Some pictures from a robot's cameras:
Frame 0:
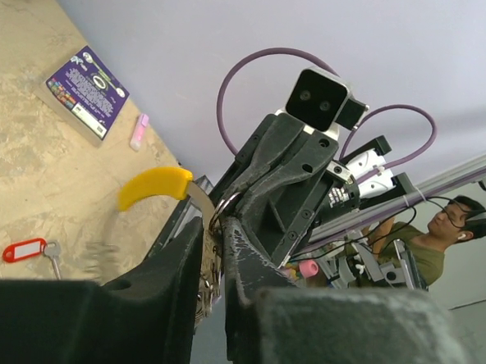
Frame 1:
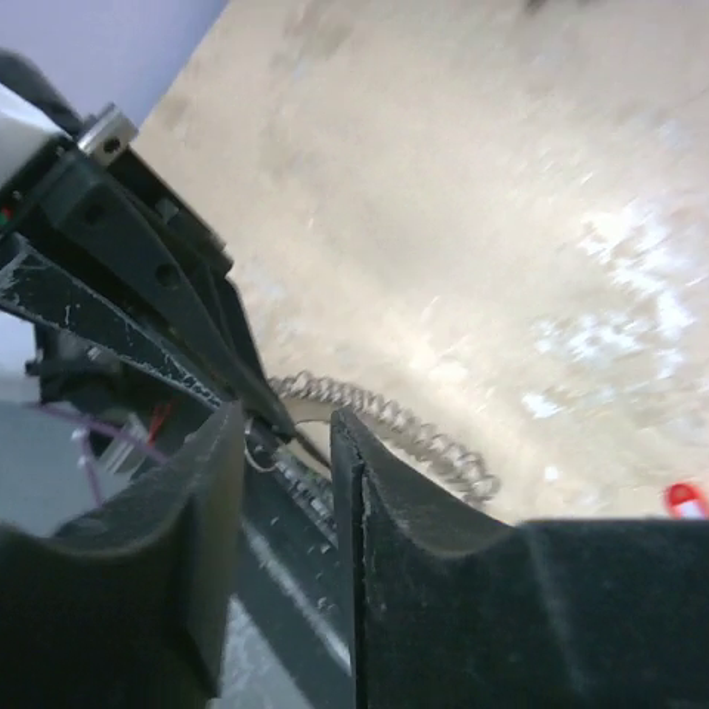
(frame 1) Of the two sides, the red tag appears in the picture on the right.
